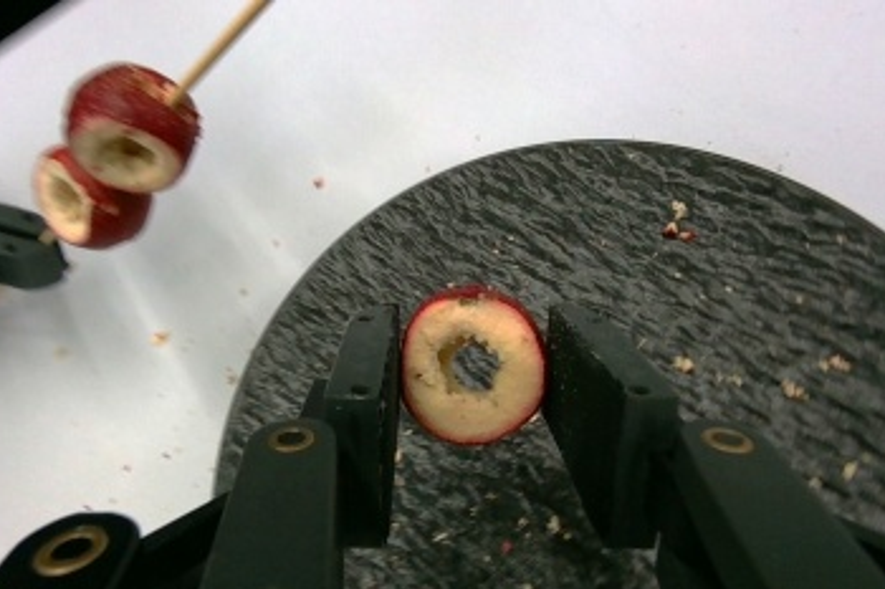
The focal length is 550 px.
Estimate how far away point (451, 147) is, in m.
0.225
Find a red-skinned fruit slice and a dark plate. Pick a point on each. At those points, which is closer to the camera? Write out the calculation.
Red-skinned fruit slice: pixel (469, 317), depth ≈ 10.2 cm
Dark plate: pixel (795, 286), depth ≈ 15.2 cm
Comparison: 10.2 < 15.2
Closer to the camera: red-skinned fruit slice
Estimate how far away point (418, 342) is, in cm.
10.4
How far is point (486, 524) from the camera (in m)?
0.155
